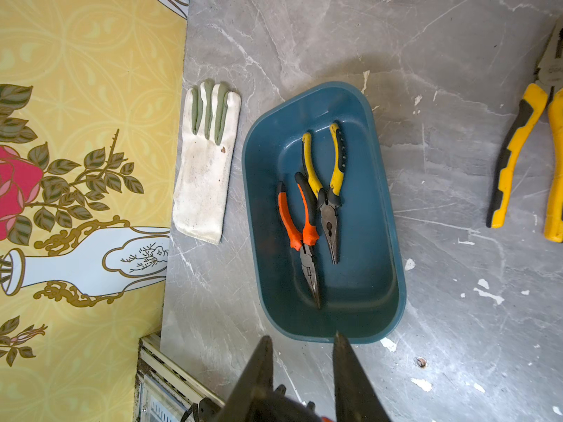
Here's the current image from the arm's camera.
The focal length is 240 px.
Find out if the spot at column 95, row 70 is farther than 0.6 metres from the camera Nope
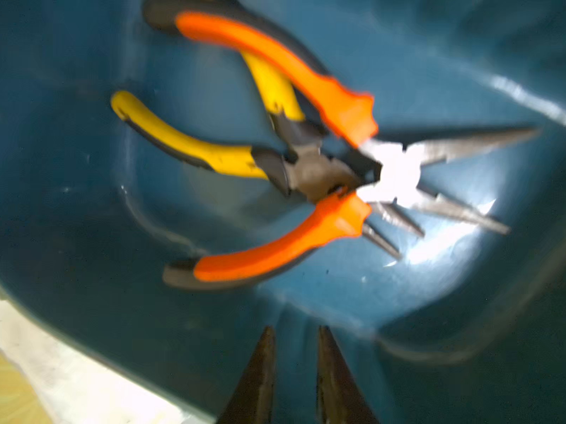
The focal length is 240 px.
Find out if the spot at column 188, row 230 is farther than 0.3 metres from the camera Nope
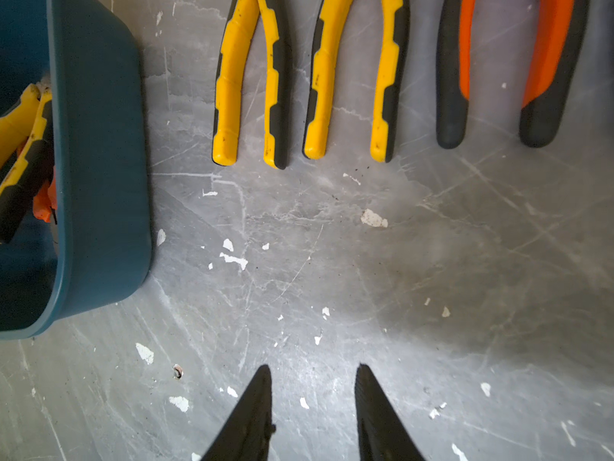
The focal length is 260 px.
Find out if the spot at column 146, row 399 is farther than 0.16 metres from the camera Yep
